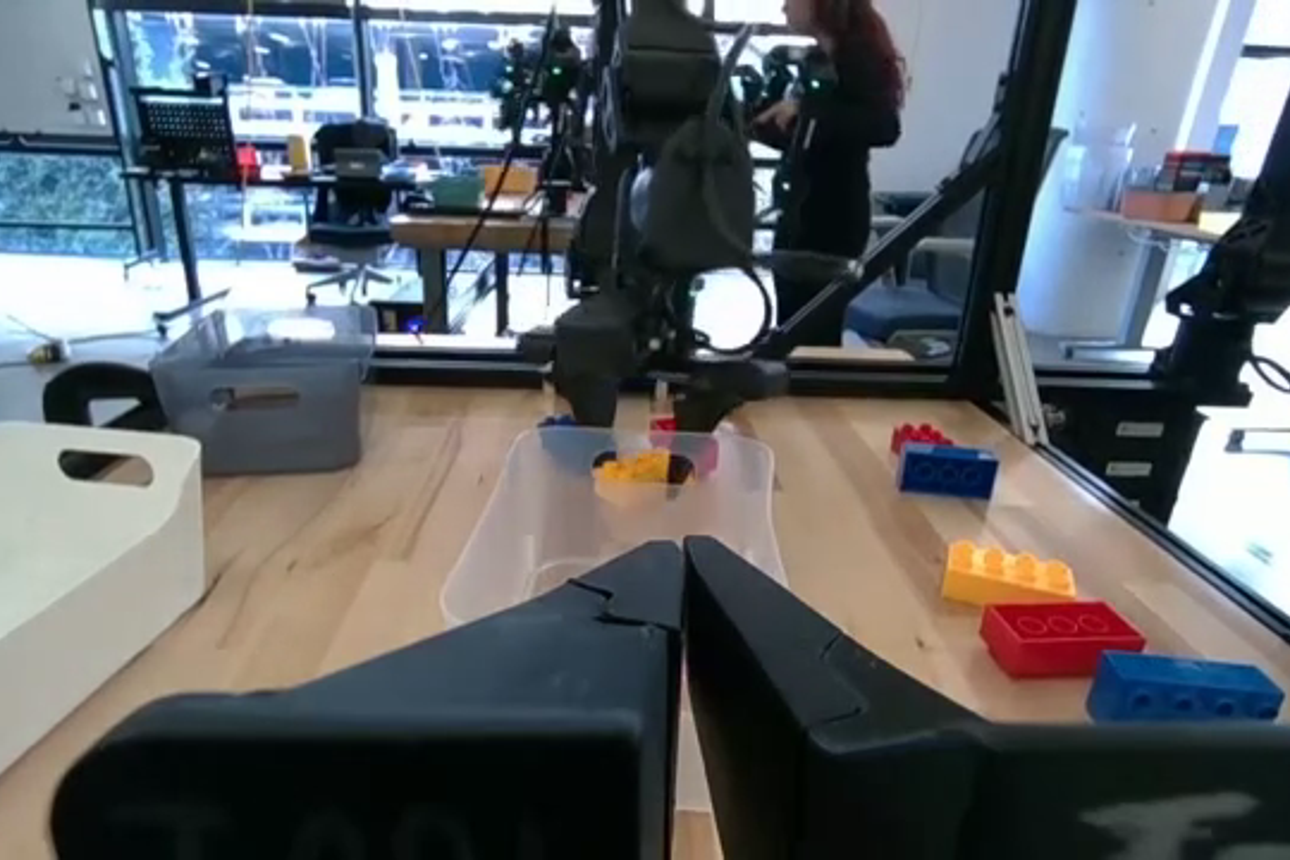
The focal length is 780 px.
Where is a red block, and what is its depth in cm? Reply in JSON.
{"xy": [1047, 641], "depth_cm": 37.3}
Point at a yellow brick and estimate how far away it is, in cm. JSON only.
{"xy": [990, 574], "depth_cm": 43.2}
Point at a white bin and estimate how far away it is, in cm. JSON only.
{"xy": [17, 572], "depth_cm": 41.4}
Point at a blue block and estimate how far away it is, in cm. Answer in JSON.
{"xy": [1150, 689], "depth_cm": 33.3}
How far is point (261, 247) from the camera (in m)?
4.179
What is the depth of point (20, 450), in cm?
41.6
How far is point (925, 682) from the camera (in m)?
0.375
